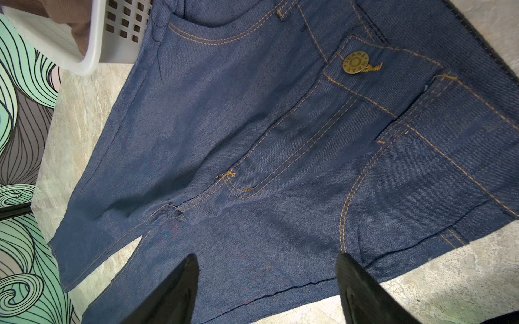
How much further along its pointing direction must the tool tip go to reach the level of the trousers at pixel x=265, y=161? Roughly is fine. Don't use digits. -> twelve centimetres
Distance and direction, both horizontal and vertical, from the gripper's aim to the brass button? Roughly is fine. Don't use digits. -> right eight centimetres; up nine centimetres
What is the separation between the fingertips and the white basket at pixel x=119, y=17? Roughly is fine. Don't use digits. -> twenty-six centimetres
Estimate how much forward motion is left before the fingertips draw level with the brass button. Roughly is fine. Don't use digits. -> twelve centimetres
